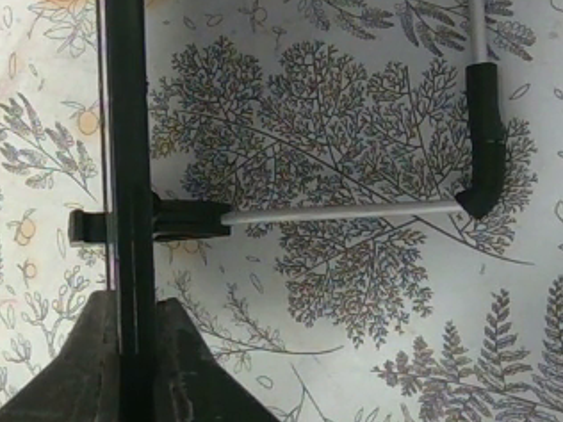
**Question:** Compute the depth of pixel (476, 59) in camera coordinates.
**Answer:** about 280 millimeters

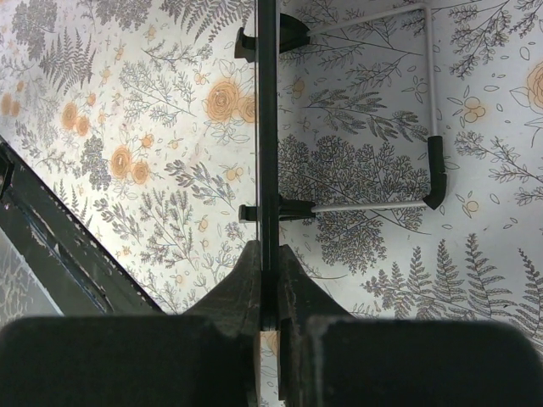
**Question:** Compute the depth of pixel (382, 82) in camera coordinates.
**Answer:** about 288 millimeters

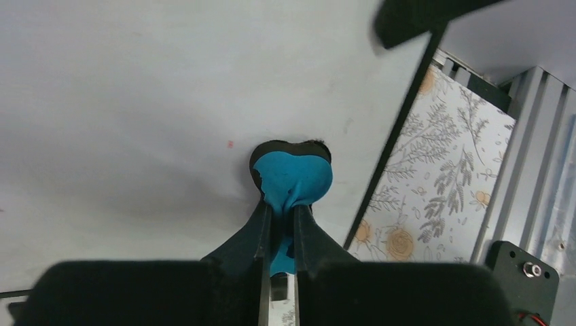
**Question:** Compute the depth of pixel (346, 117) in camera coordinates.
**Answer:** about 150 millimeters

